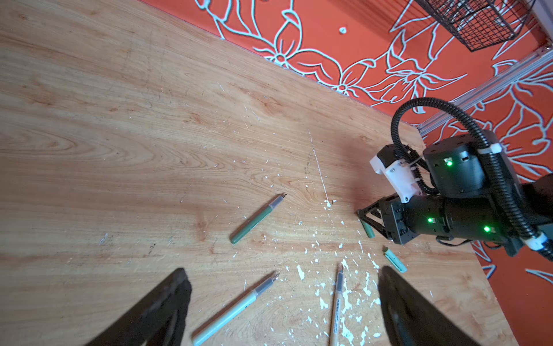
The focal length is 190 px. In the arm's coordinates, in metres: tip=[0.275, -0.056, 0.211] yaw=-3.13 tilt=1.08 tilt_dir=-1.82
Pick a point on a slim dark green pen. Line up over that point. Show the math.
Slim dark green pen: pixel (262, 215)
Where the gripper would land: (209, 289)
Offset right in the image ≈ 0.064 m
Offset up in the image ≈ 0.096 m
Image right, in the arm's axes = (cos(yaw), sin(yaw)) = (cos(-3.13), sin(-3.13)) = (-1.000, -0.012)
Image up, in the arm's axes = (-sin(yaw), cos(yaw)) = (0.012, -1.000)
Move = offset right · image right + offset up · image up = 0.064 · (-1.000, -0.012) + 0.096 · (0.012, -1.000) = (-0.063, -0.097) m
Goal = tip + move = (0.275, -0.056) + (-0.063, -0.097) = (0.212, -0.153) m
Distance to move = √((-0.063)² + (-0.097)²) = 0.116 m
Lined up before moving (within 0.02 m)? 0.116 ≥ 0.02, so no
